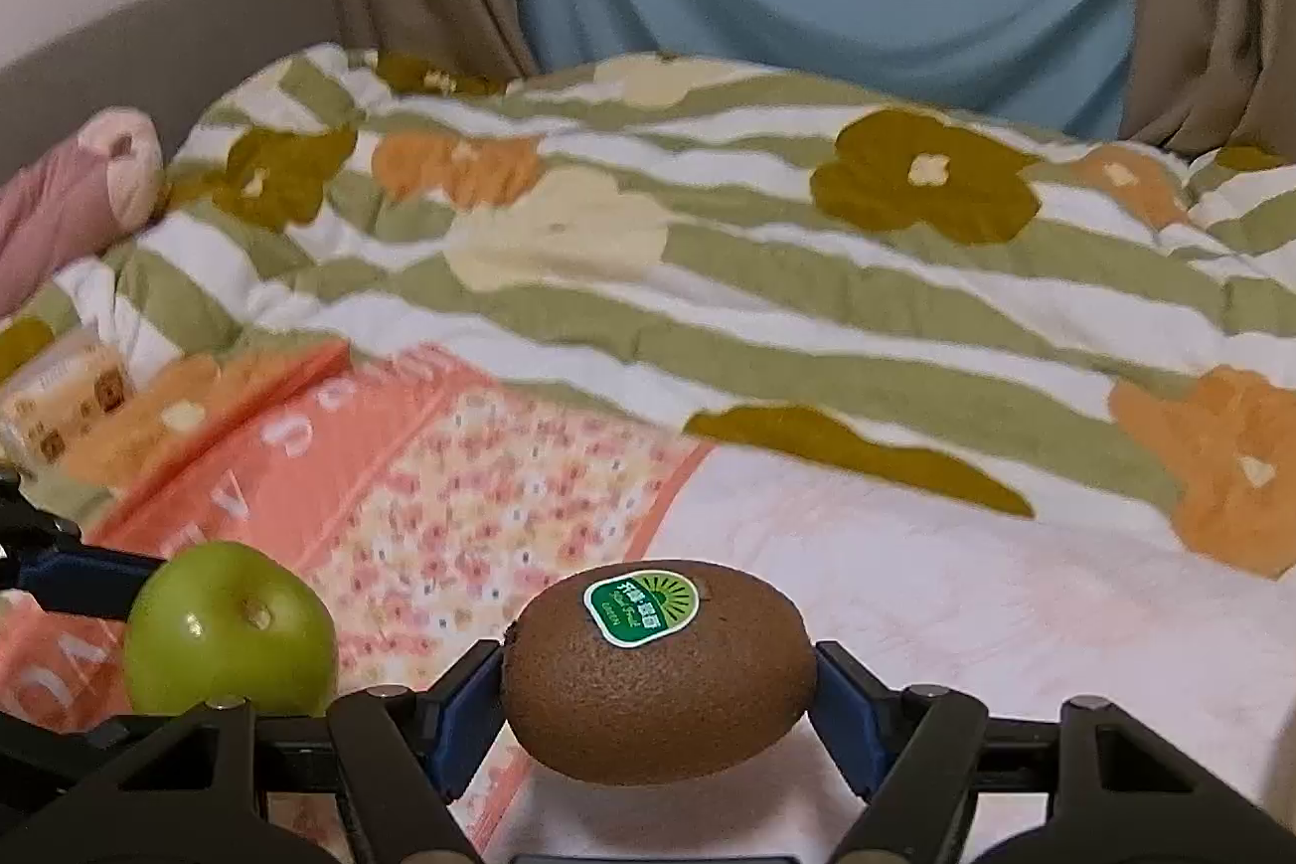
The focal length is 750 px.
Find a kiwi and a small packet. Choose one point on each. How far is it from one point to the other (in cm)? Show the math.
Kiwi: pixel (654, 668), depth ≈ 11.9 cm
Small packet: pixel (75, 381), depth ≈ 55.4 cm
Difference in the image plane ≈ 57.4 cm
Depth difference = 55.4 - 11.9 = 43.5 cm
Straight-line distance = √(difference in the image plane² + depth difference²) = √(57.4² + 43.5²) = 72.0 cm
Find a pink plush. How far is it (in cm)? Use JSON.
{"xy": [91, 193], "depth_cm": 64.5}
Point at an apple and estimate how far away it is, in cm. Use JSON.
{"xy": [219, 623], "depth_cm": 13.2}
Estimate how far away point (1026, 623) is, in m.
0.203
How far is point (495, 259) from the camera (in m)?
0.727
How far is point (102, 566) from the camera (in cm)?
13.9
